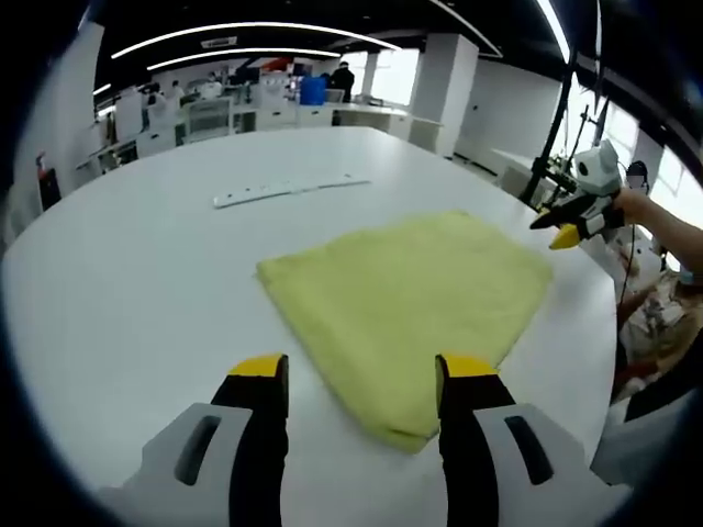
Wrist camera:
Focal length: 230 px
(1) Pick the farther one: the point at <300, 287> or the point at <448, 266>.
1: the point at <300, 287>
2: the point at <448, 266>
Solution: 2
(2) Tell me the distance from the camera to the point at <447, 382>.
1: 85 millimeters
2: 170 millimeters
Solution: 1
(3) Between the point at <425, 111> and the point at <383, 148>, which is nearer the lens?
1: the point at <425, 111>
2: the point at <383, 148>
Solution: 2
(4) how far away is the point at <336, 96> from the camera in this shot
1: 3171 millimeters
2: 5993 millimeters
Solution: 1
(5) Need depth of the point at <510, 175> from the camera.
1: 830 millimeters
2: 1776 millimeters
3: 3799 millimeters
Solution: 2
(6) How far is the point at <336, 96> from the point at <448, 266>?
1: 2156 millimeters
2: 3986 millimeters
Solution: 2
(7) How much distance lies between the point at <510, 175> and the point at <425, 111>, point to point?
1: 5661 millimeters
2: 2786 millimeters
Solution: 2
